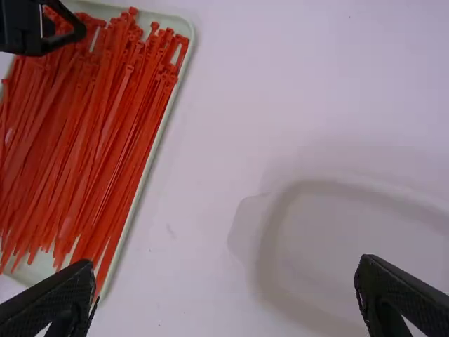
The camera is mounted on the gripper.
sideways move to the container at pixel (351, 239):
Right by 12.1 cm.
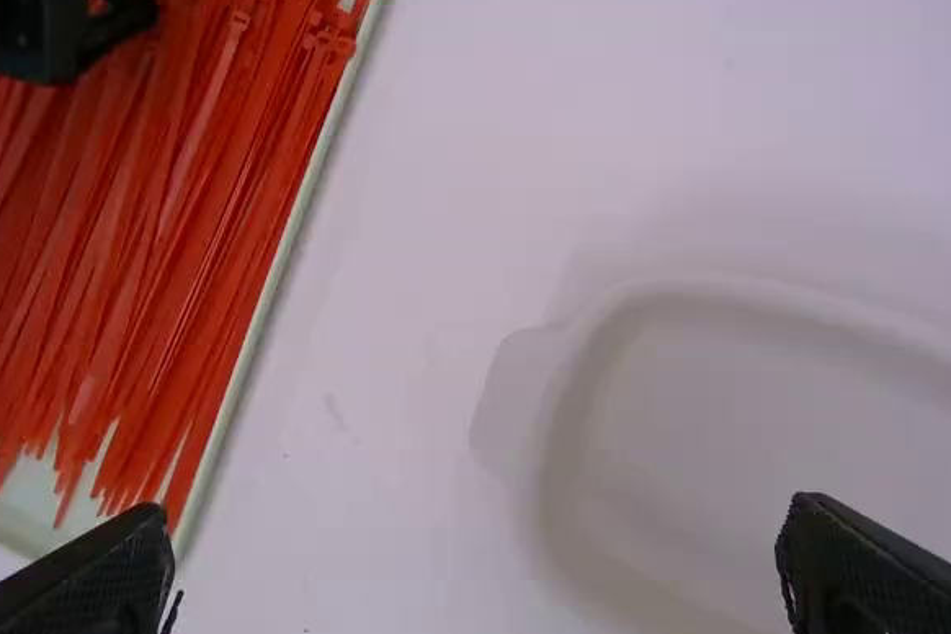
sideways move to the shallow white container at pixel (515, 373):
Right by 1.4 cm.
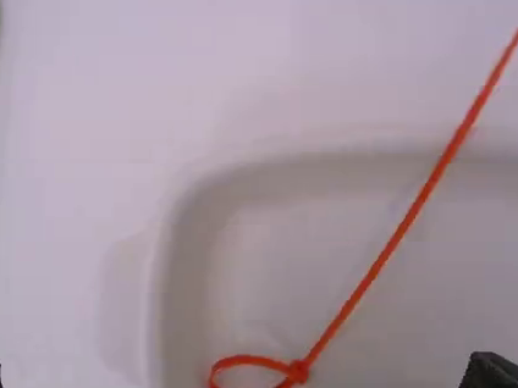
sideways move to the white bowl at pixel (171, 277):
Left by 2.8 cm.
